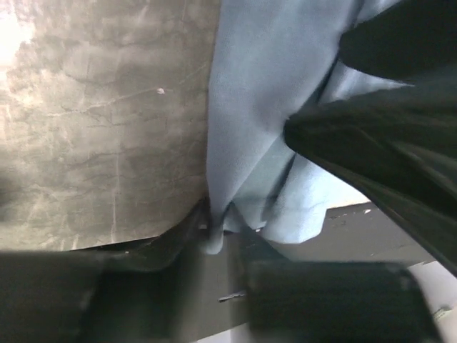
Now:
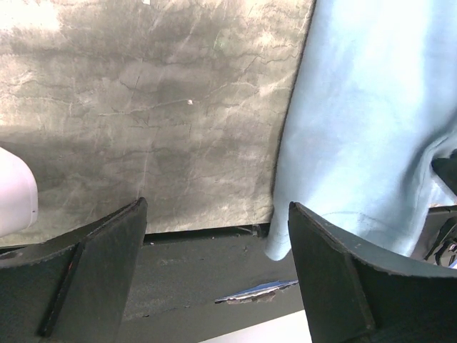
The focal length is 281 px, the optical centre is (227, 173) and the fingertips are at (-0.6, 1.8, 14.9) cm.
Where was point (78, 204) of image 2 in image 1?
[46, 216]
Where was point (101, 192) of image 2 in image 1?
[70, 202]
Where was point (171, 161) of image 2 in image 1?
[148, 162]
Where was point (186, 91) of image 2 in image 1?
[154, 78]
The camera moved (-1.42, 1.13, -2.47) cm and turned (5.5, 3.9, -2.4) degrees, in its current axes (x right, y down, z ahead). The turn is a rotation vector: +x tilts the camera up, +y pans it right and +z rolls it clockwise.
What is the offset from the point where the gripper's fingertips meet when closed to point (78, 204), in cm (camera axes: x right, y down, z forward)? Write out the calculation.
Same point in image 1: (46, 216)
Lens distortion: small
With the camera's turn undone = (46, 216) rotated by (-5.5, -3.9, 2.4) degrees = (11, 238)
Parallax in x = 11 - 78 = -67 px
Pixels from centre = 11 - 227 = -216 px
Depth = (focal length * move right - pixels from centre * move ahead) / parallax = (281 * (-1.42) - (-216) * (-2.47)) / (-67) = (-399.02 - 533.52) / (-67) = -932.54 / (-67) = 13.9 cm
Right of the camera = (x - centre x) * depth / focal length = (78 - 227) * 13.9 / 281 = -7.4 cm
Down from the camera = (y - centre y) * depth / focal length = (204 - 173) * 13.9 / 281 = 1.5 cm
From the fingertips = (right, down, depth) - fingertips = (-7.4, 1.5, 13.9) - (-0.6, 1.8, 14.9) = (-6.8, -0.3, -1.0) cm
Between the fingers? no
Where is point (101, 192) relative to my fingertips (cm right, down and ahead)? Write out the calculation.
Same point in image 1: (70, 202)
Lens distortion: small
With the camera's turn undone = (70, 202) rotated by (-5.5, -3.9, 2.4) degrees = (40, 224)
Parallax in x = 40 - 101 = -61 px
Pixels from centre = 40 - 227 = -187 px
Depth = (focal length * move right - pixels from centre * move ahead) / parallax = (281 * (-1.42) - (-187) * (-2.47)) / (-61) = (-399.02 - 461.89) / (-61) = -860.91 / (-61) = 14.1 cm
Right of the camera = (x - centre x) * depth / focal length = (101 - 227) * 14.1 / 281 = -6.3 cm
Down from the camera = (y - centre y) * depth / focal length = (192 - 173) * 14.1 / 281 = 1.0 cm
From the fingertips = (right, down, depth) - fingertips = (-6.3, 1.0, 14.1) - (-0.6, 1.8, 14.9) = (-5.7, -0.8, -0.8) cm
Between the fingers? no
